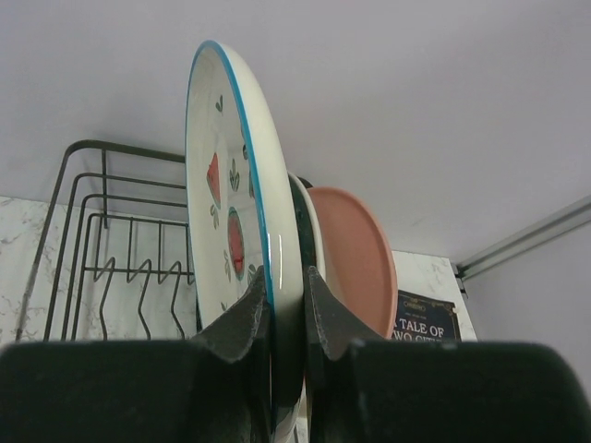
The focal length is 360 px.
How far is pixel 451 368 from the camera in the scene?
33mm

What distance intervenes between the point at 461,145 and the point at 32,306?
1.500 feet

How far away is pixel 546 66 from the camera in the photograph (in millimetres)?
307

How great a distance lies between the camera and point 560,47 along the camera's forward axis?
0.29 m

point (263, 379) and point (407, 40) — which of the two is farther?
point (407, 40)

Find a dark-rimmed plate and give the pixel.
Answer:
[305,217]

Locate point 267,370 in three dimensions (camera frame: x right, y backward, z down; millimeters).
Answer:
(-7, -92, 38)

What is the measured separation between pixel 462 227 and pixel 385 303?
357mm

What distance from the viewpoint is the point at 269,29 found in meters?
0.25

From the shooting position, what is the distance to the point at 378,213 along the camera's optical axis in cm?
49.6

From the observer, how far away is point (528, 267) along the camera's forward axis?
603 mm

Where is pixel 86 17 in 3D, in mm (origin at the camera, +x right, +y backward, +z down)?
(-133, -228, -131)

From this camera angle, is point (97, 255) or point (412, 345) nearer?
point (412, 345)

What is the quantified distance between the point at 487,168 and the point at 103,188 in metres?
0.43

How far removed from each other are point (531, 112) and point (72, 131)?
0.43 m

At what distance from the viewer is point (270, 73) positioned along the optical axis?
28.1 centimetres

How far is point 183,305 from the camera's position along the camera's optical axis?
0.40 meters

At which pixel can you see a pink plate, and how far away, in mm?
[355, 258], 298 mm

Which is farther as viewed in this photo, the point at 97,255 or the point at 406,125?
the point at 97,255
